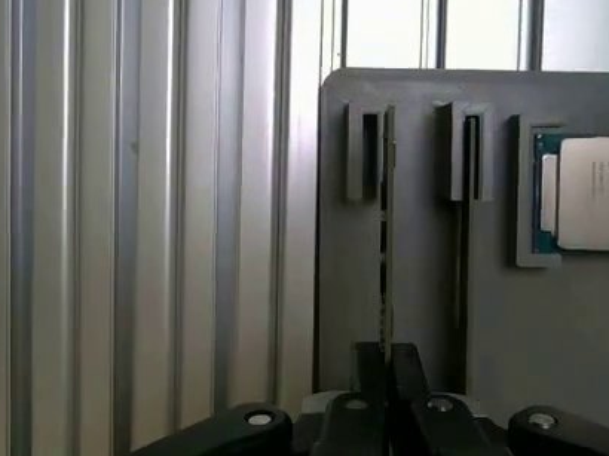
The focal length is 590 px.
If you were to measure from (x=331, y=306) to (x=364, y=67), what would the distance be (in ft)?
0.308

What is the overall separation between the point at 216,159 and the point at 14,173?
0.078 meters

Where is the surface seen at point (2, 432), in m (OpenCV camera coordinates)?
(-0.118, 0.080, 0.239)

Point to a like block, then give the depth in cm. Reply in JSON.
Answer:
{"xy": [464, 149], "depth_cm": 20.4}

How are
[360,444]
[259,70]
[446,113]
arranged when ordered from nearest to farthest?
1. [360,444]
2. [446,113]
3. [259,70]

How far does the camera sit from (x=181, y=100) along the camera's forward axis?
0.230 m

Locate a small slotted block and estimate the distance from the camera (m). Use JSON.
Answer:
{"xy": [367, 149], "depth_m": 0.211}

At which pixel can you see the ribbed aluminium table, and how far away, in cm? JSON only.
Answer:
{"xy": [85, 199], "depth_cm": 23.2}

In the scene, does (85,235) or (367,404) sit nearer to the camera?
(367,404)

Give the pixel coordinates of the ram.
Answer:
(382,259)

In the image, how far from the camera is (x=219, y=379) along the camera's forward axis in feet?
0.786

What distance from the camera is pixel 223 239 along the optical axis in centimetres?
23.6

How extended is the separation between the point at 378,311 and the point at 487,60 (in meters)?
0.109

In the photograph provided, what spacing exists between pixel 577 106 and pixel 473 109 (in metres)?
0.053

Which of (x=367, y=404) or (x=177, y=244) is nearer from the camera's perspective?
(x=367, y=404)

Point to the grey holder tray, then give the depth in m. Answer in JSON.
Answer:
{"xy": [560, 333], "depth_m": 0.228}

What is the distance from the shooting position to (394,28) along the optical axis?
0.225 meters

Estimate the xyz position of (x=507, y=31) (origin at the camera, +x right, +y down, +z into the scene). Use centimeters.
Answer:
(8.1, -7.8, 22.5)

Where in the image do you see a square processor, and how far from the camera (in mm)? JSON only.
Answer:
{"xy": [600, 193], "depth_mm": 210}

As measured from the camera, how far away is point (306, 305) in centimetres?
23.4

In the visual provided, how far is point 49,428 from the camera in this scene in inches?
9.42

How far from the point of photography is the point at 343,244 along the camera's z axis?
228 millimetres

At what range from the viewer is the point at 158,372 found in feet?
0.782
